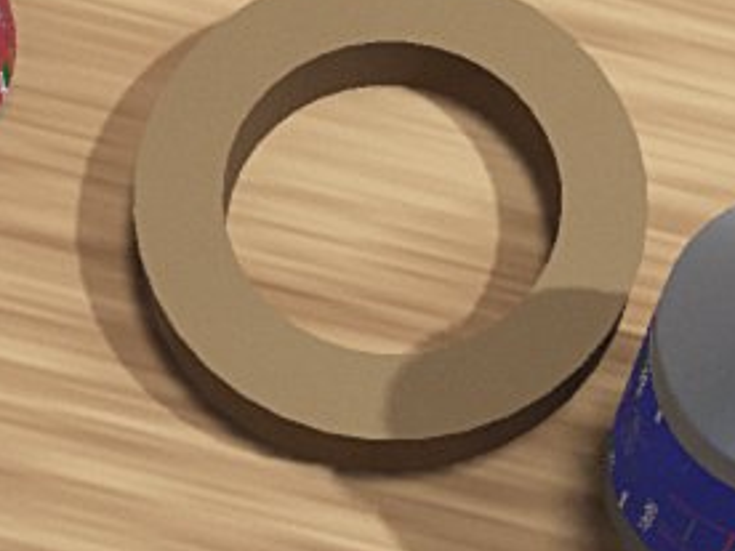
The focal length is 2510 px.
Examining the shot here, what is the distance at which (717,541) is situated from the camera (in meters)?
0.511

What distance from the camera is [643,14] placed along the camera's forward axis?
0.607m

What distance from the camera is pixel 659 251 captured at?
585mm

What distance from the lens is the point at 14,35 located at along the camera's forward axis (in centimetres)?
59.0
